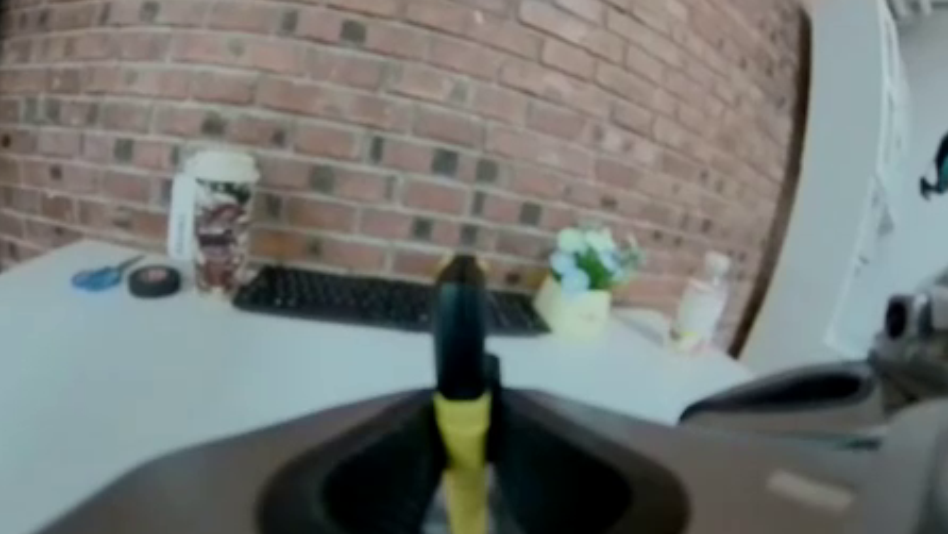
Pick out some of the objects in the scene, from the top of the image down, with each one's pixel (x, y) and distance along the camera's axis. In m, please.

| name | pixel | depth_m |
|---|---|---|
| black keyboard | [275, 290] | 0.390 |
| clear plastic bottle | [702, 305] | 0.445 |
| flower pot | [583, 315] | 0.472 |

